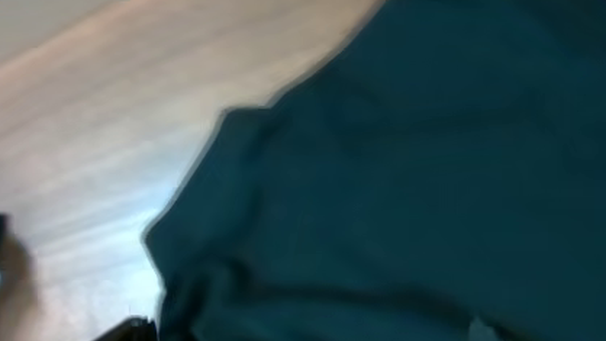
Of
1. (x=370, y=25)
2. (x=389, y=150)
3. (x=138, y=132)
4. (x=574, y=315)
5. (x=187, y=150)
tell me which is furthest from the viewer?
(x=138, y=132)

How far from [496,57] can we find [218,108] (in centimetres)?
21.8

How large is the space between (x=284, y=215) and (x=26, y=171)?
32.2 centimetres

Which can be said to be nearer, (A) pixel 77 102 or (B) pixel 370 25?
(B) pixel 370 25

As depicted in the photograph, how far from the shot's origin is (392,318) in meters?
0.291

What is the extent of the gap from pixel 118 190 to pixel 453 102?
0.300m

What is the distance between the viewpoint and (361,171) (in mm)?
322

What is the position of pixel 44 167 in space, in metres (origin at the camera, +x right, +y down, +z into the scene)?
(-0.266, -0.003, 0.487)

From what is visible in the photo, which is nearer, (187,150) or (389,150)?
(389,150)

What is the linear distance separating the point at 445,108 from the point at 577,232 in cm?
10.7

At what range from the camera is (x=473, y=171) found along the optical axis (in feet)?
0.941

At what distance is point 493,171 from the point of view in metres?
0.281

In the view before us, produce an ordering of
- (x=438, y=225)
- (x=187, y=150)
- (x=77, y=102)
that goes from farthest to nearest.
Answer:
(x=77, y=102) → (x=187, y=150) → (x=438, y=225)

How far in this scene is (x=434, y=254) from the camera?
11.32 inches

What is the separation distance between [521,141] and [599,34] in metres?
0.076

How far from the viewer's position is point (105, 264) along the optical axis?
417 mm

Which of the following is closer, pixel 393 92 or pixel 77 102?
pixel 393 92

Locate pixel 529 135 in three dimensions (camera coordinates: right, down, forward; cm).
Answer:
(13.5, -2.1, 27.6)

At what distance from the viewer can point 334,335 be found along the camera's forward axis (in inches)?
12.05

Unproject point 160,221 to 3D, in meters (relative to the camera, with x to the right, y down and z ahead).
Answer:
(-0.120, 0.043, 0.397)

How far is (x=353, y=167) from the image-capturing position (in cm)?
32.5

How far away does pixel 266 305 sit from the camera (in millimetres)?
334

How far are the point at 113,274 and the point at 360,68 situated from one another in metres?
0.272
